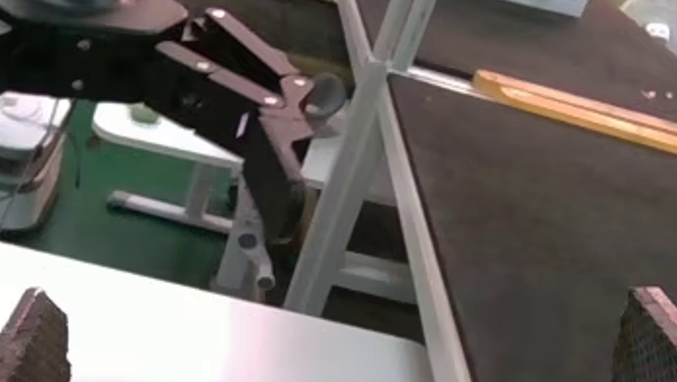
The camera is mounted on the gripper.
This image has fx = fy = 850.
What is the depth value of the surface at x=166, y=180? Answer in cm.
252.5
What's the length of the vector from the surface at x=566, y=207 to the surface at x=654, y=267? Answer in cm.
9.3
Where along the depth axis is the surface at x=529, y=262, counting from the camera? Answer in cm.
65.0
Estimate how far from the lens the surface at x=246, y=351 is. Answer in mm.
786
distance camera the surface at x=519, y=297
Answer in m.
0.598
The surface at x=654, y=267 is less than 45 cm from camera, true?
no
